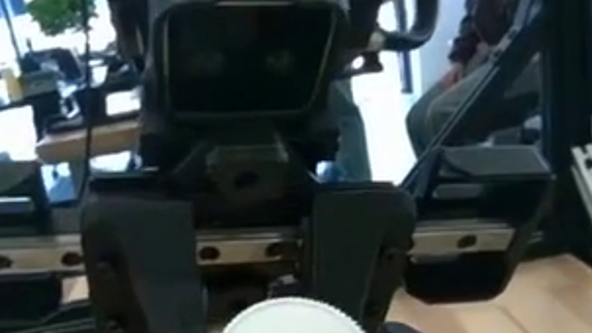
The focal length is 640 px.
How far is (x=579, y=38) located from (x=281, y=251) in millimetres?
506

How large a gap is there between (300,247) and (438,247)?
0.157 ft

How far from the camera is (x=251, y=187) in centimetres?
18.6

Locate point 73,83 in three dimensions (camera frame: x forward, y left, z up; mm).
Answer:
(3410, 1209, 450)

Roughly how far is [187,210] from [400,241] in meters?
0.060

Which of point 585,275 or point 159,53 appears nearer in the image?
point 159,53

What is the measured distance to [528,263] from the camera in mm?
655

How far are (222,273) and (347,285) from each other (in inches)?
1.76

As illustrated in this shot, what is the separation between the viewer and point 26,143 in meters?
3.799

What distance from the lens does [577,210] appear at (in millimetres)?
653

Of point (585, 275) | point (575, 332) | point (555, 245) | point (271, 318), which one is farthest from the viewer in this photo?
point (555, 245)

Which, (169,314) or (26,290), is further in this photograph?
(26,290)

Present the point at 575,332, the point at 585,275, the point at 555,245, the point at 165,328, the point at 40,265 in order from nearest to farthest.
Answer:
the point at 165,328 < the point at 40,265 < the point at 575,332 < the point at 585,275 < the point at 555,245

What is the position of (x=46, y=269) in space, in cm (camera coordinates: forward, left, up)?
(17.9, 7.4, -3.0)

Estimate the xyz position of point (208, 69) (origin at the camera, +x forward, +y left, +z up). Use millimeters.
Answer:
(169, 23, 25)

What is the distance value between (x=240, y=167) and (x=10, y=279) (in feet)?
0.261

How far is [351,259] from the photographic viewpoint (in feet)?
0.563

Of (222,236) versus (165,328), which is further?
(222,236)

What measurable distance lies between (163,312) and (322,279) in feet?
0.141

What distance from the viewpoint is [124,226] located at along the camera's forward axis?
0.536 feet

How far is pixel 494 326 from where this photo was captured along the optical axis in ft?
1.810

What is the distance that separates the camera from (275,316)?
0.103 metres

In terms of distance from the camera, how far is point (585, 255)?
0.656m
